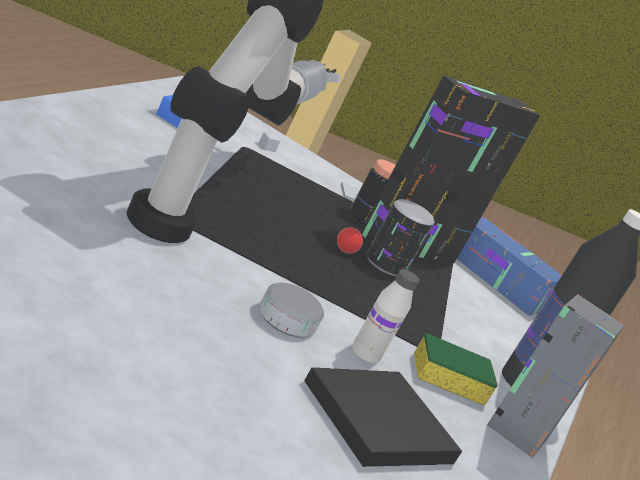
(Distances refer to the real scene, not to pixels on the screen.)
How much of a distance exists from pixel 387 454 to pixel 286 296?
284mm

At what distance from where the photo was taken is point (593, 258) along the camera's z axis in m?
1.390

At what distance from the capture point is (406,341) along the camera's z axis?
57.20 inches

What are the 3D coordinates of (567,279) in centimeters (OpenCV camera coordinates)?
(35.6, 5.7, 142.2)

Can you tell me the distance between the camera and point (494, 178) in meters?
1.727

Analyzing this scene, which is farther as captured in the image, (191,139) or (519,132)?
(519,132)

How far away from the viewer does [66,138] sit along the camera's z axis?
1537mm

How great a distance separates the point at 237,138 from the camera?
1.877 meters

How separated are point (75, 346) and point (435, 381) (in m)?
0.521

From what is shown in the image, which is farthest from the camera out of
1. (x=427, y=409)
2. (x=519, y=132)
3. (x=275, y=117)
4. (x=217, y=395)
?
(x=519, y=132)

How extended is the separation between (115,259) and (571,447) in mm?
2306

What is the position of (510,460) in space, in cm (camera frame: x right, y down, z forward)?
(24.8, 28.8, 128.9)

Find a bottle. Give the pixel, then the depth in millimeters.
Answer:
(385, 317), 1321 millimeters

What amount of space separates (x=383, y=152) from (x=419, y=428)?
391.2 cm

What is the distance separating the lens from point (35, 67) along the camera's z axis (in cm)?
399.1

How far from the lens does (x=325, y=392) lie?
1.195 m

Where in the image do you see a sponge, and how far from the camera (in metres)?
(455, 369), 1.360 metres

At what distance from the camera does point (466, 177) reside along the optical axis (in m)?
1.696

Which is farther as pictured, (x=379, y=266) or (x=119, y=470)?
(x=379, y=266)
